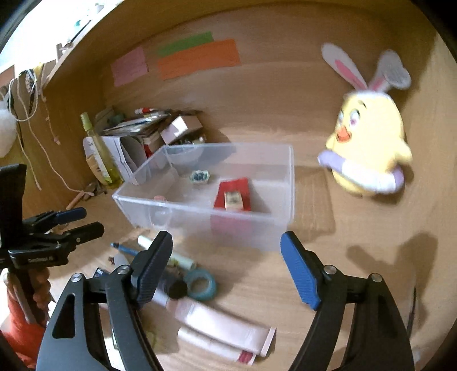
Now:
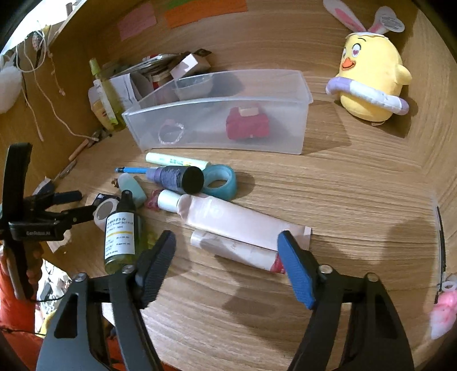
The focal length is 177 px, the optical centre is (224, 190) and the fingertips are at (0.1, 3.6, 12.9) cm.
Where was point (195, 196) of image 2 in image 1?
[180, 299]
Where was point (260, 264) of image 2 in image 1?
[230, 357]
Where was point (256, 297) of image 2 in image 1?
out of view
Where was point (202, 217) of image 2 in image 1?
[186, 316]
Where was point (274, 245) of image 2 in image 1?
[242, 343]
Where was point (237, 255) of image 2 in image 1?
[212, 350]
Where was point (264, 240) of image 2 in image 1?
[234, 338]
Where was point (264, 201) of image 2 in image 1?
[239, 304]
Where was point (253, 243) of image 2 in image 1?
[225, 342]
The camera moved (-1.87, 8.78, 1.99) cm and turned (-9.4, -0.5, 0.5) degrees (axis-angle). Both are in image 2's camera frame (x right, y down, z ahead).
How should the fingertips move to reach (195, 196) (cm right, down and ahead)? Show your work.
Same point in image 1: (180, 299)
Lens distortion: too large to triangulate
Depth by eye ~ 16.4 cm
Right of the camera = (x - centre x) * depth / focal length = (195 - 224) * 16.4 / 177 = -2.7 cm
Down from the camera = (y - centre y) * depth / focal length = (196 - 190) * 16.4 / 177 = 0.6 cm
Offset = (right, down, depth) - fingertips = (-2.7, 0.6, 16.4) - (0.1, 3.6, 12.9) = (-2.8, -3.0, 3.5) cm
Would the fingertips close on that exact spot? no
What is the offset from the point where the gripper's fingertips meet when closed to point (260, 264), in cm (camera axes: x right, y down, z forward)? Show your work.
Same point in image 1: (230, 357)
Lens distortion: too large to triangulate
Depth by eye ~ 11.7 cm
Right of the camera ~ 2.5 cm
Down from the camera ~ 5.3 cm
Offset = (right, down, depth) - fingertips = (2.5, 5.3, 11.7) - (0.1, 3.6, 12.9) = (2.4, 1.7, -1.2) cm
Would the fingertips close on that exact spot? maybe
